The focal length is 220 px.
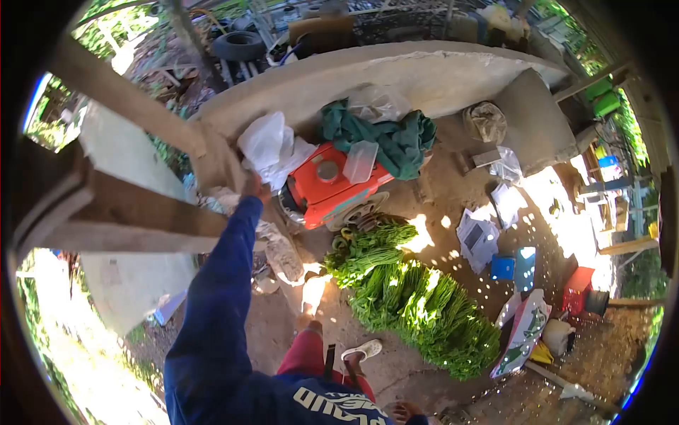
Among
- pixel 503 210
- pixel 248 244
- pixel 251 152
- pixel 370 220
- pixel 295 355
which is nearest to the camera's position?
pixel 248 244

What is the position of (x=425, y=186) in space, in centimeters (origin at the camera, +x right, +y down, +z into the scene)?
(50.8, -22.2, 127.7)

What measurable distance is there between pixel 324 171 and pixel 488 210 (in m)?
1.320

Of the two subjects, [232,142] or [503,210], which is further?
[503,210]

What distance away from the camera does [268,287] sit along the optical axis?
4.397 feet

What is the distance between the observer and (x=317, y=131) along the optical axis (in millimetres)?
898

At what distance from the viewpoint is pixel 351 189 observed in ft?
2.741

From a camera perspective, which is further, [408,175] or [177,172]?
[177,172]

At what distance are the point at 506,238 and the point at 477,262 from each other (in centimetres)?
37.3

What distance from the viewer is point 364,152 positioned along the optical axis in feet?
2.647

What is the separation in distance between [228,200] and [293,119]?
15.86 inches

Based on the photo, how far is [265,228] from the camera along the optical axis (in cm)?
97.2

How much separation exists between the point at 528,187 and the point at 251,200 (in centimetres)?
218.3

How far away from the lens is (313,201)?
84.3 centimetres

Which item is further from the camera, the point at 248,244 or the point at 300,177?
the point at 300,177

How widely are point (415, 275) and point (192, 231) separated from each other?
112.2cm

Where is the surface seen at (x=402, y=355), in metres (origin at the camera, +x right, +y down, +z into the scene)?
(0.405, 0.930, 1.266)

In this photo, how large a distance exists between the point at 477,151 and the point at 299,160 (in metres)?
1.347

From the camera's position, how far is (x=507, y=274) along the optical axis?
4.576 feet

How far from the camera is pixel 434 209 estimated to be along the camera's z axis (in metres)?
1.383

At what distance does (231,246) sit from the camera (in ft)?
1.306

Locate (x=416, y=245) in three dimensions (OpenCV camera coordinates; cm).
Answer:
(45.4, 14.6, 131.1)

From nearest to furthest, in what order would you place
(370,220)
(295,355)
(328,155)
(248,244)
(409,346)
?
1. (248,244)
2. (295,355)
3. (328,155)
4. (370,220)
5. (409,346)
